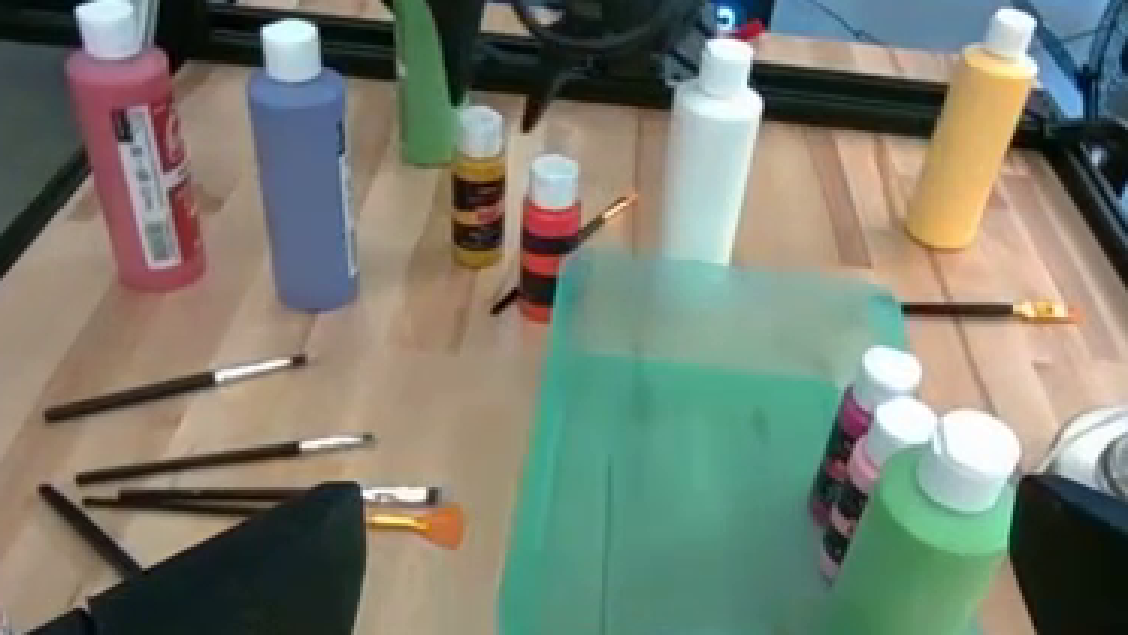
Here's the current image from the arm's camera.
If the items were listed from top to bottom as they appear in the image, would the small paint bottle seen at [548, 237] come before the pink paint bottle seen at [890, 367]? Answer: Yes
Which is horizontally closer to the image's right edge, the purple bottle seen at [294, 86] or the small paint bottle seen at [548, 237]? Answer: The small paint bottle
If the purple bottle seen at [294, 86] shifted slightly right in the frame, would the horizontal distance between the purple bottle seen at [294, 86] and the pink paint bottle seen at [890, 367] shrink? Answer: Yes
